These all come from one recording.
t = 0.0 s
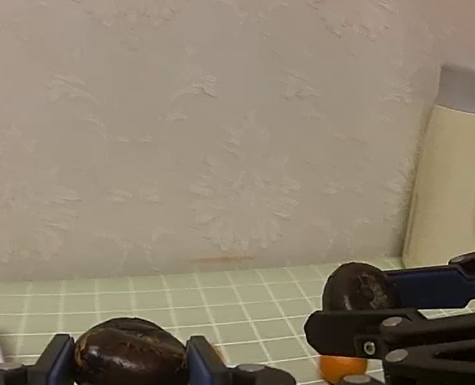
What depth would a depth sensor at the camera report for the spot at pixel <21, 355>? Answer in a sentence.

The depth is 391mm.

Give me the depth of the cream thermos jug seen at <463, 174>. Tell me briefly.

Around 520mm.

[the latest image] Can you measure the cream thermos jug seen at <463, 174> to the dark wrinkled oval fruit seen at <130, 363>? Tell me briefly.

~493mm

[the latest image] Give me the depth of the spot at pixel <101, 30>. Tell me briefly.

Roughly 488mm from the viewpoint.

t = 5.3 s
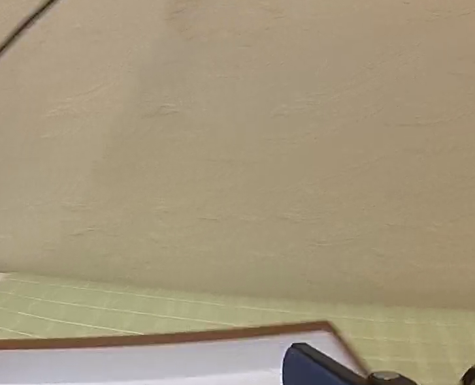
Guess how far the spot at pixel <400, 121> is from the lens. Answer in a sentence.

The depth is 519mm.

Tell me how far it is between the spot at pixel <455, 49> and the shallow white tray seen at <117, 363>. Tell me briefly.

Looks like 476mm.

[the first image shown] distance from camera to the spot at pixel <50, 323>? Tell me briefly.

Roughly 444mm.

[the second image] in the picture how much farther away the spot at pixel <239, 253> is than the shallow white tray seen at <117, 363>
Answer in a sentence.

My estimate is 191mm.

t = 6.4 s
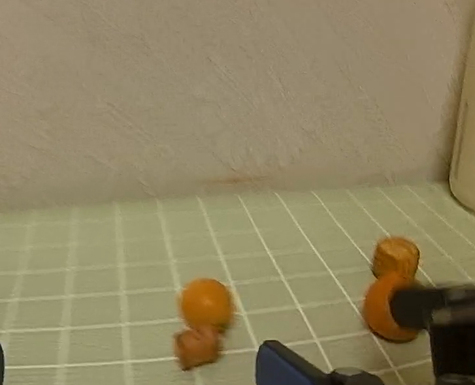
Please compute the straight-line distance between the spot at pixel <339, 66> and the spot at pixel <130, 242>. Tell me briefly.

~273mm

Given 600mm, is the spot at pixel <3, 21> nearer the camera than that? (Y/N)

Y.

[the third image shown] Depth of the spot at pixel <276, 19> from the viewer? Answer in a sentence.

The depth is 445mm.

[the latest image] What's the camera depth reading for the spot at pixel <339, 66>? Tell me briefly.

Around 479mm.

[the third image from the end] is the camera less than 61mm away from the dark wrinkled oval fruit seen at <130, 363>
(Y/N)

N.

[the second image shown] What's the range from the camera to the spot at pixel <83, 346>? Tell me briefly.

Estimated at 374mm.

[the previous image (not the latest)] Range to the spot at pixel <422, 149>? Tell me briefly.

Close to 524mm.

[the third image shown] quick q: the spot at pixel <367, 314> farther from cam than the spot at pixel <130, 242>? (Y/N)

N.

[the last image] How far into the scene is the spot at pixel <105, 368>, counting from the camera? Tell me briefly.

About 251mm.

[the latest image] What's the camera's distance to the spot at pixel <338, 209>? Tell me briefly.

Looks like 456mm.

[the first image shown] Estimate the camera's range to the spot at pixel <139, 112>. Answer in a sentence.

I'd say 526mm.

